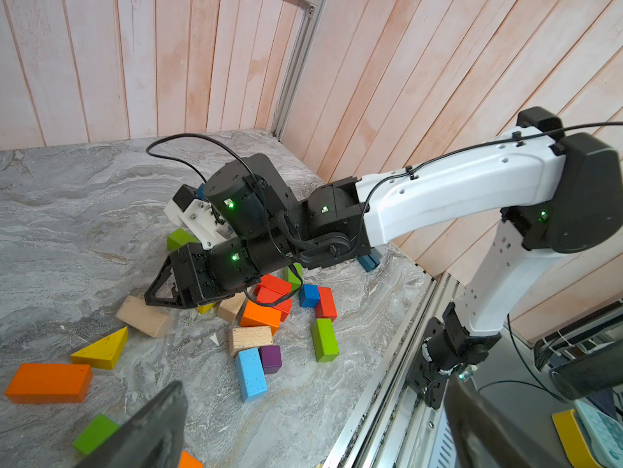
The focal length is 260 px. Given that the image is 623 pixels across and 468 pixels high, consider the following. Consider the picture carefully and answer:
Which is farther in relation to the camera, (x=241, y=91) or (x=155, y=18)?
(x=241, y=91)

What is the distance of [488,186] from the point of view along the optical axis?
0.817 ft

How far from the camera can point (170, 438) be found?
82 millimetres

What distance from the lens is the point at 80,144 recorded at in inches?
20.74

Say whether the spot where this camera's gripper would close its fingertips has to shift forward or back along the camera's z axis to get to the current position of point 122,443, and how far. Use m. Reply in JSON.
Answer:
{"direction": "back", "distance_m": 0.029}

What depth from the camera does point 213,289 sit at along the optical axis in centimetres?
30.4

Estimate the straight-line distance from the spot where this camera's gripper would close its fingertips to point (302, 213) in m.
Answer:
0.213

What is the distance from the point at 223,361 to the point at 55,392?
6.83 inches

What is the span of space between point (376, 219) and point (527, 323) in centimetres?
71.1

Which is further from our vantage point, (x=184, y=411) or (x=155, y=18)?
(x=155, y=18)

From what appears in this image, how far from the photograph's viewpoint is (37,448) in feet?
0.844

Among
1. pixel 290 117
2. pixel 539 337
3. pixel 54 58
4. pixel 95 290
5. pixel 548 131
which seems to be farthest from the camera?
pixel 290 117

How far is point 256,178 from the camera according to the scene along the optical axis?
252 mm

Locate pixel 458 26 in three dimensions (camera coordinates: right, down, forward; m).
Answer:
(0.332, -0.439, 0.597)

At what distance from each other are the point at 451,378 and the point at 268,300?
1.195 ft

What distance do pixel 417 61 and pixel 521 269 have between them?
0.559m

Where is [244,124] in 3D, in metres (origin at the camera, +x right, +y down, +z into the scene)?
(-0.211, -0.322, 0.834)

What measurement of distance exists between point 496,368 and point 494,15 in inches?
28.15

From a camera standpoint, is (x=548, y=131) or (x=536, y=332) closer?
(x=548, y=131)

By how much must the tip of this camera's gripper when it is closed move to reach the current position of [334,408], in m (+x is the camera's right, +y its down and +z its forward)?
(0.033, 0.194, 0.294)

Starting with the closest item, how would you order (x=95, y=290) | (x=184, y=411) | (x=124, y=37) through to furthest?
(x=184, y=411)
(x=95, y=290)
(x=124, y=37)

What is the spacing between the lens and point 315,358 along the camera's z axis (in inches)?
16.84

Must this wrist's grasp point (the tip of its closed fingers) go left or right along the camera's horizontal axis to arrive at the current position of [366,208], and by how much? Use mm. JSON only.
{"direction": "right", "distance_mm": 54}

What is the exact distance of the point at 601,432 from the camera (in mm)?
485

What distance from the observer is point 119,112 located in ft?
1.835

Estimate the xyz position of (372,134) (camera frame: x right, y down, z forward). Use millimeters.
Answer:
(179, -275, 779)

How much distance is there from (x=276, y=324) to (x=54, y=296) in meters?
0.295
